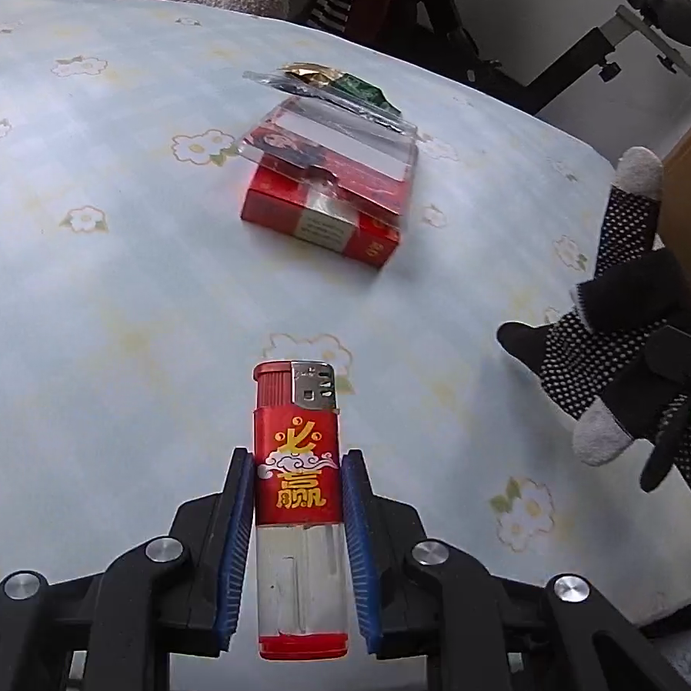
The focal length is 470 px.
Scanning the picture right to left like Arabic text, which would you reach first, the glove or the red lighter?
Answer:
The glove.
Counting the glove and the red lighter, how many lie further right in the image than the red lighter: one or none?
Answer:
One.
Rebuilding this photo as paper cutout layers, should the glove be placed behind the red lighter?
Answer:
Yes.
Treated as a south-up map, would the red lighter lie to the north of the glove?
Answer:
Yes.
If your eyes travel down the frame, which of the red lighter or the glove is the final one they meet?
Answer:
The red lighter.
